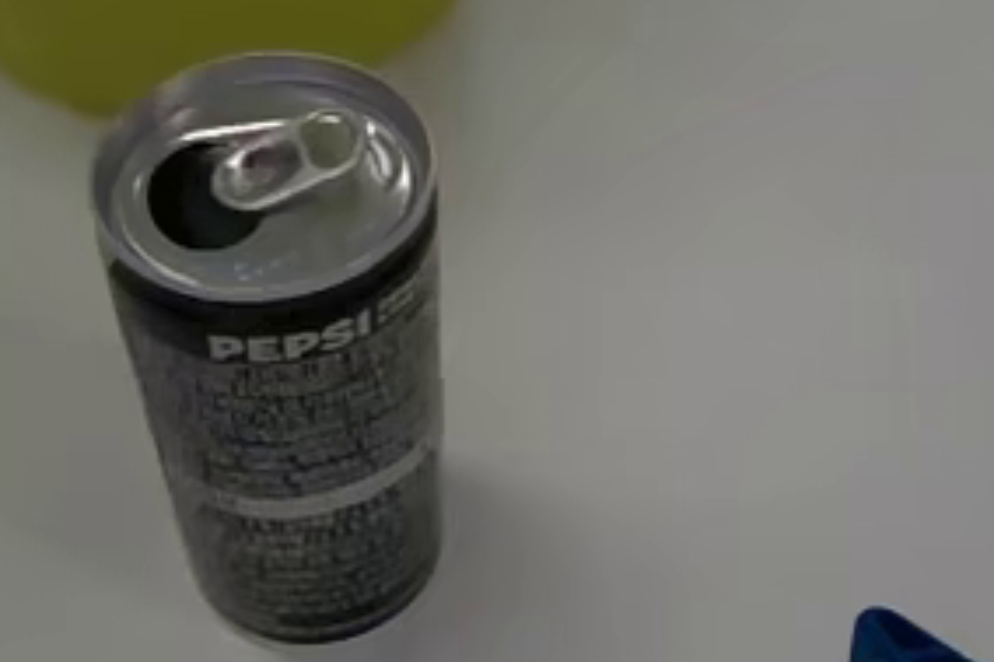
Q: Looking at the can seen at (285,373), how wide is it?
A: around 4.9 centimeters
